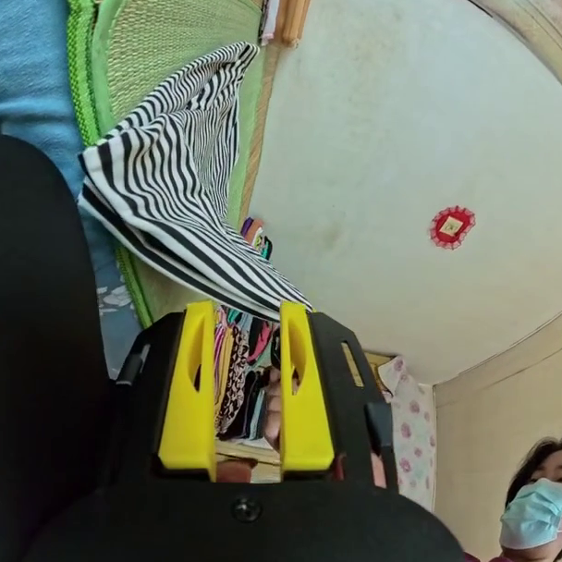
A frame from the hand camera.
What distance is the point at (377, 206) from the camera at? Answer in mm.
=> 1781 mm.
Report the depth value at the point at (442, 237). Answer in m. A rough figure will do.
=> 1.86 m.
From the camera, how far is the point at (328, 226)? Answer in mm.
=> 1981 mm.
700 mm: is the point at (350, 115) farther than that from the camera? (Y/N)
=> Y.
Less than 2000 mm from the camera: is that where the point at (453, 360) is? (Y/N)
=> N.
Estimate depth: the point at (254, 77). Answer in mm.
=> 793 mm.
